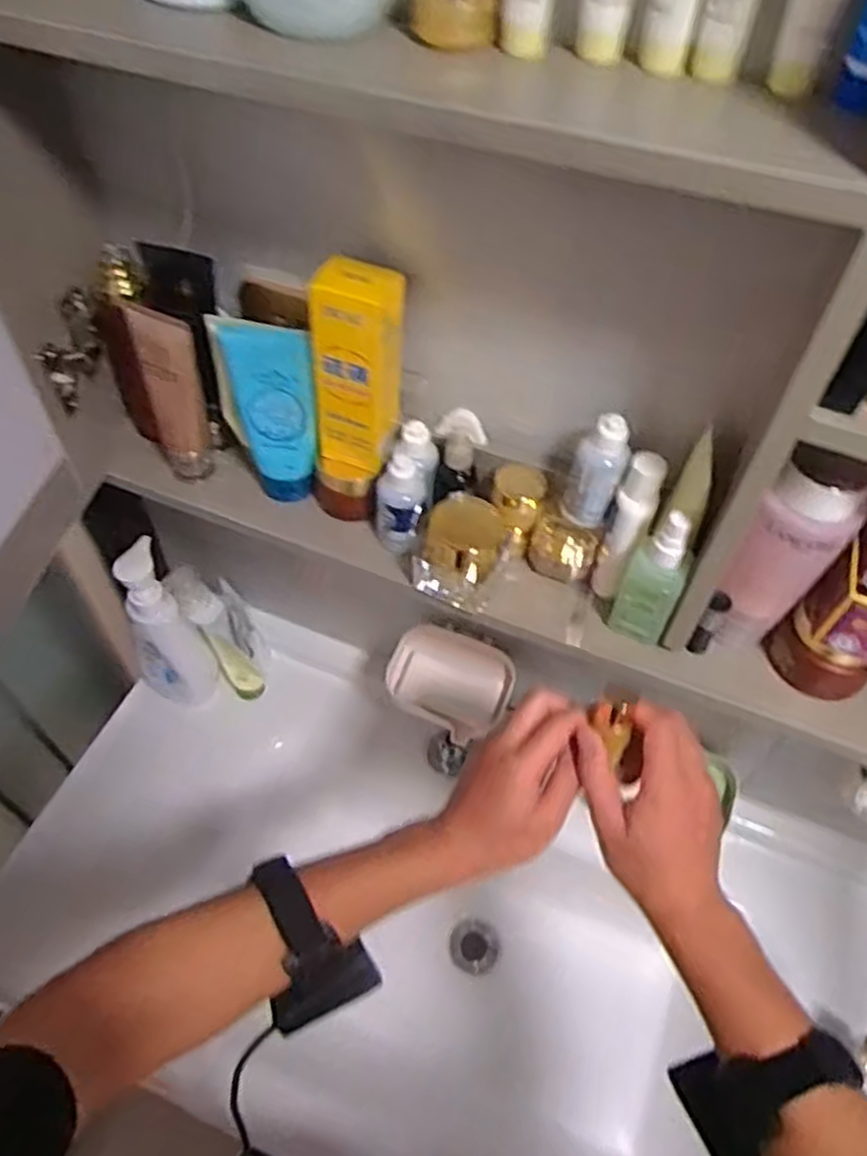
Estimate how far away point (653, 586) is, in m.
0.544
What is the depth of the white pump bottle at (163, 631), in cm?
87.8
